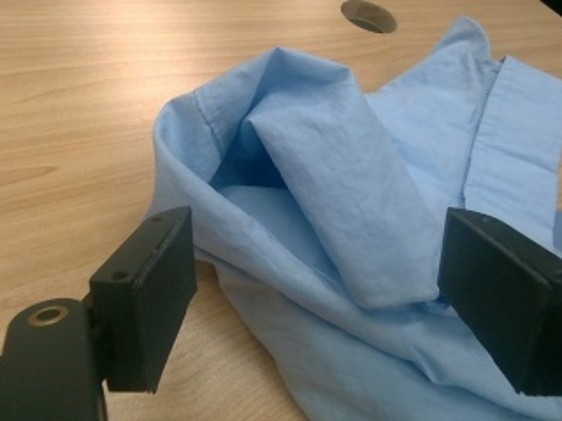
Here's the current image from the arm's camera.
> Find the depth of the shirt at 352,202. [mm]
113 mm or so.
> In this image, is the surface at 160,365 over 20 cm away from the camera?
nope
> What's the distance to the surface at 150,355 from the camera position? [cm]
Depth: 7 cm.
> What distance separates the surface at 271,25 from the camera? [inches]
The camera is 11 in from the surface at 271,25.
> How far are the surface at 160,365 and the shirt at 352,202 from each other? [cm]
It's about 7 cm.
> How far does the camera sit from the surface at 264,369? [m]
I'd estimate 0.14 m.
